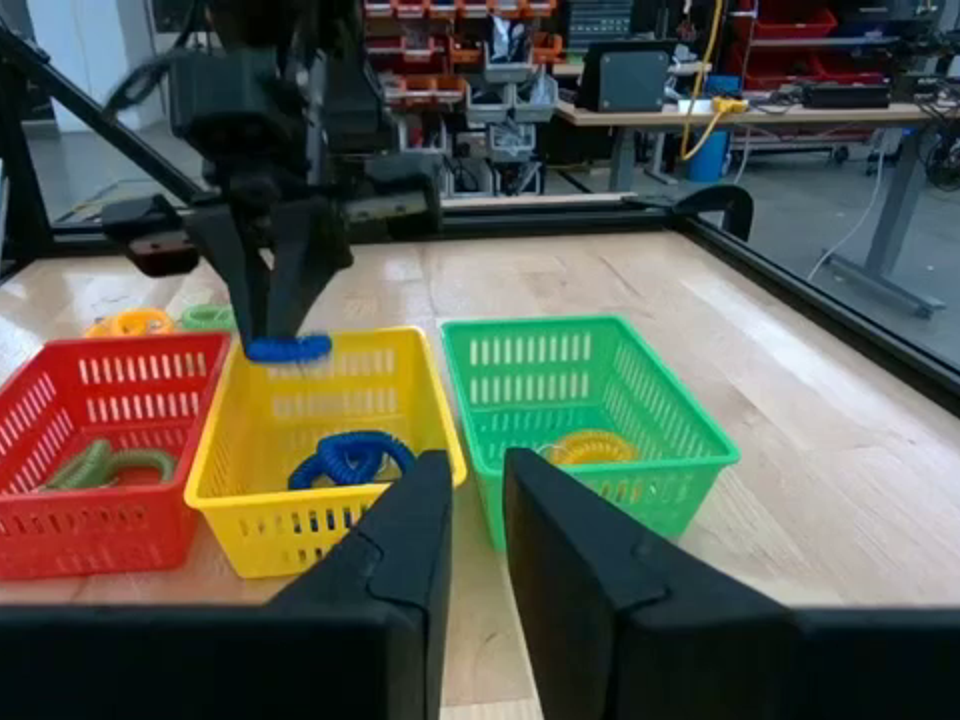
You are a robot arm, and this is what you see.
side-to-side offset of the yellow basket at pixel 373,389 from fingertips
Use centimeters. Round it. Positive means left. 3
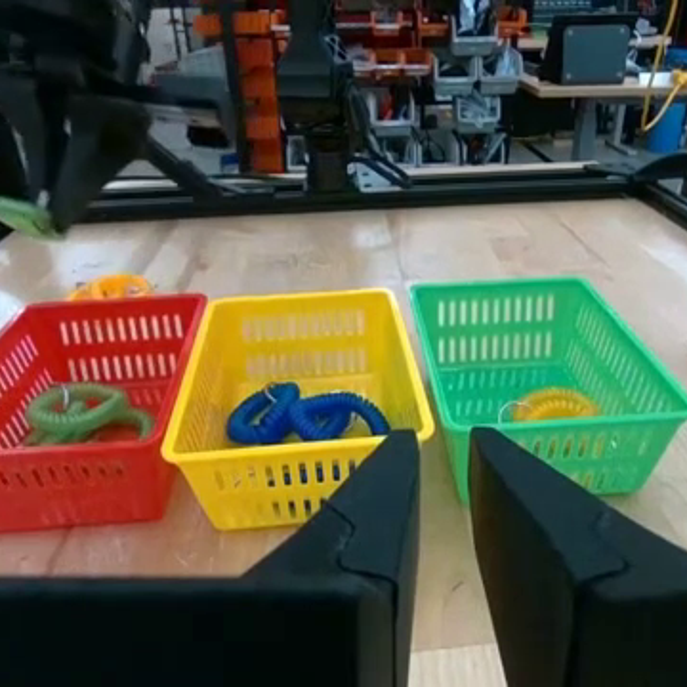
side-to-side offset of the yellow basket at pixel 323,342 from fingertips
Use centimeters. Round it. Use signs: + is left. 5
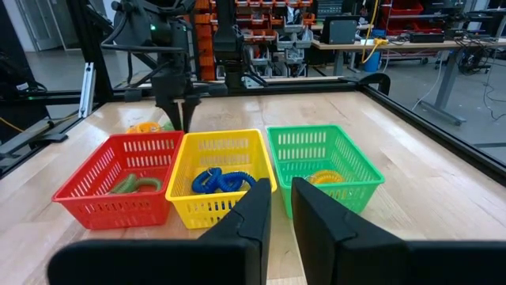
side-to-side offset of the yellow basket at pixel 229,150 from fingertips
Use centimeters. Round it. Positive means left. 5
